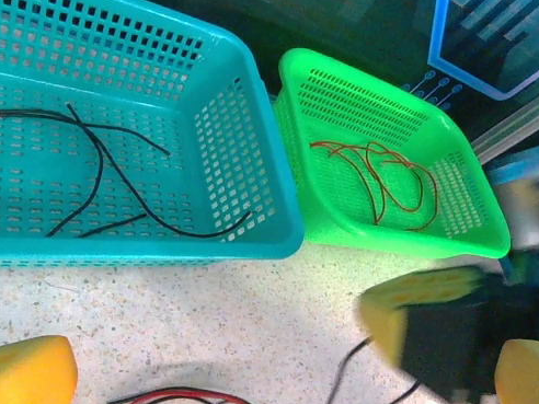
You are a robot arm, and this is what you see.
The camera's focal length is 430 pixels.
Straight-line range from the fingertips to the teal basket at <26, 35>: 40.8 cm.
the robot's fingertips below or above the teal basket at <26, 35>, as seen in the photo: Below.
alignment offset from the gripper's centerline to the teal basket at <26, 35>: Left by 23.2 cm / up by 3.7 cm.
